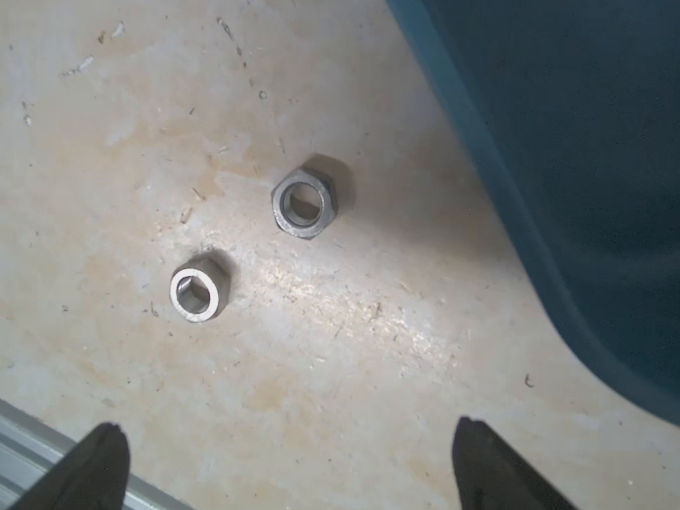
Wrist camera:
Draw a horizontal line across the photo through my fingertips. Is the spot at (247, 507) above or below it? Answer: below
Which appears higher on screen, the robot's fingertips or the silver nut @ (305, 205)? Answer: the silver nut @ (305, 205)
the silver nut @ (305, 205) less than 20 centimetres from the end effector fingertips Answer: yes
